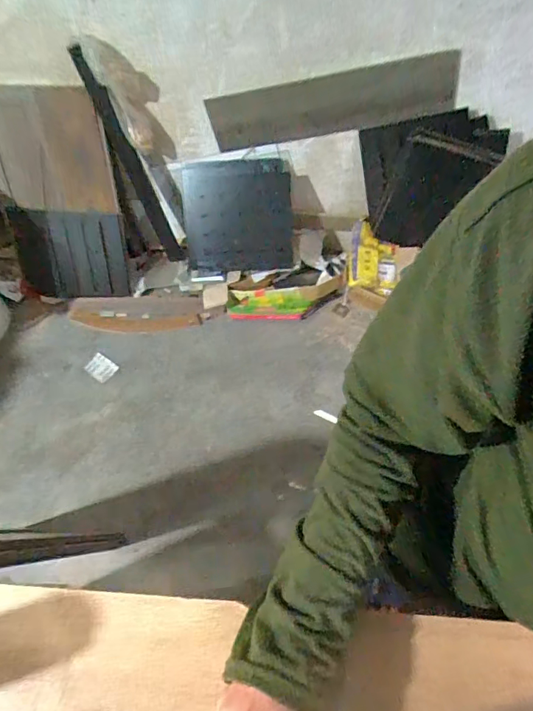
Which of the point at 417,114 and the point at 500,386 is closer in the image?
the point at 500,386

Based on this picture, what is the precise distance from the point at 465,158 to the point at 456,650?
1506 mm

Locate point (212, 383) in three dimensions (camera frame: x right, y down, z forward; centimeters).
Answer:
(-18.2, 9.2, 153.6)

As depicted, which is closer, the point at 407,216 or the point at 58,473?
the point at 58,473

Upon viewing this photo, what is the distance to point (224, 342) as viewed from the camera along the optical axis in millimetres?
1612

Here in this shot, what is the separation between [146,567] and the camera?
4.020 feet

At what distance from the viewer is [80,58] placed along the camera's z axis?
47.11 inches

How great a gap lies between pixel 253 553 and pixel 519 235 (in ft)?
4.12

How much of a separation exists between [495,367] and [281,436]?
50.36 inches

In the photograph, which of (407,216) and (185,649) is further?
(407,216)

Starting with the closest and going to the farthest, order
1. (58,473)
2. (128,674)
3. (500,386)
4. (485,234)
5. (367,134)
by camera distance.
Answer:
(485,234), (500,386), (128,674), (58,473), (367,134)

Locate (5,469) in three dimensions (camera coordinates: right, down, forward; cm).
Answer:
(-79.7, 34.7, 140.8)

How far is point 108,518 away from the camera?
1.35m

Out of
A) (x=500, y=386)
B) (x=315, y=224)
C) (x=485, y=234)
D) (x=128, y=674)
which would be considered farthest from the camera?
(x=315, y=224)

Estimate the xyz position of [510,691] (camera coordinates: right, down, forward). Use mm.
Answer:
(191, 264, 362)

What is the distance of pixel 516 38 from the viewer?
117.3 cm

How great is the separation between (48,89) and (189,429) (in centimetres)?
105.8

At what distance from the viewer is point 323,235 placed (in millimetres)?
1616

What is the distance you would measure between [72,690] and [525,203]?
0.46 metres

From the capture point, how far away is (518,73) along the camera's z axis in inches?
48.78

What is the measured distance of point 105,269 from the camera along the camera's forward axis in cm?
166.5

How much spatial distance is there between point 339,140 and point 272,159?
0.720ft

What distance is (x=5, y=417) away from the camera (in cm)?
141.5
